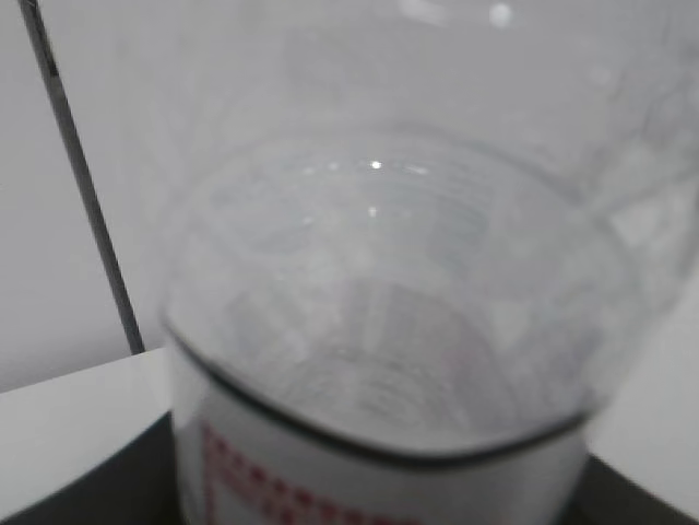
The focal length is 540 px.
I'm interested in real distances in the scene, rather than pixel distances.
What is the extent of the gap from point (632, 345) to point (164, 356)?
24.2 cm

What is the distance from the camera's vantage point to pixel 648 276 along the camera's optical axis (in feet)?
1.044

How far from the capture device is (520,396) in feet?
0.810

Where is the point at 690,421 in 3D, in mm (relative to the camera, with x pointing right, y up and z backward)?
(145, -75, -230)

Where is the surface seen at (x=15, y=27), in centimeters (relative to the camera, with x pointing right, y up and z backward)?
(-13.2, 8.6, -21.4)

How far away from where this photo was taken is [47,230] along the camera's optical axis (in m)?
0.259

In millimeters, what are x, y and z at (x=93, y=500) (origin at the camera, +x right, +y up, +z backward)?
(-32, -32, -68)

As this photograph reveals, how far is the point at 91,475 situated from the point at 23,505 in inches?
6.96

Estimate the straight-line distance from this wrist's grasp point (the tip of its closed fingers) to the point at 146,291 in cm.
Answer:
20.4

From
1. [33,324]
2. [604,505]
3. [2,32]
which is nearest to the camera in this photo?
[604,505]

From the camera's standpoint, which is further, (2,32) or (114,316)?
(114,316)

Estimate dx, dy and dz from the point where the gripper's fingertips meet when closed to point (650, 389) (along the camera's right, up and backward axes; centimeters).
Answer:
(13.5, -3.1, -12.8)

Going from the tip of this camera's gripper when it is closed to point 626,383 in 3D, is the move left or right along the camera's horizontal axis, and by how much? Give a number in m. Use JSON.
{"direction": "right", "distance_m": 0.127}

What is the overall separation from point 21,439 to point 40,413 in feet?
0.049

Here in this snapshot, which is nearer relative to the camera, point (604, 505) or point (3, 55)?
point (604, 505)

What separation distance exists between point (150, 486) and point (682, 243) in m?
0.363

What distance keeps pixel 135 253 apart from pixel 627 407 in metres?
0.246

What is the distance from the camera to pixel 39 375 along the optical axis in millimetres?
287

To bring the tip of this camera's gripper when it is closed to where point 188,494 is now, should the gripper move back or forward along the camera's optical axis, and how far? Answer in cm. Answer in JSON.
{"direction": "back", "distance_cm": 4.3}

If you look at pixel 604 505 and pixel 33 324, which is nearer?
pixel 604 505

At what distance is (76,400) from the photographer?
26.0 cm

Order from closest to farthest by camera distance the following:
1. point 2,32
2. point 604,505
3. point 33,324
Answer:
1. point 604,505
2. point 2,32
3. point 33,324

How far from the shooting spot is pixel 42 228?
0.846ft

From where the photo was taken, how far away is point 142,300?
0.293 metres

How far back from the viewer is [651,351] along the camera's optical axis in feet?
0.886

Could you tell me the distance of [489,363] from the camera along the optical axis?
256 millimetres

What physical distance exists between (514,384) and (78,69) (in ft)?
0.792
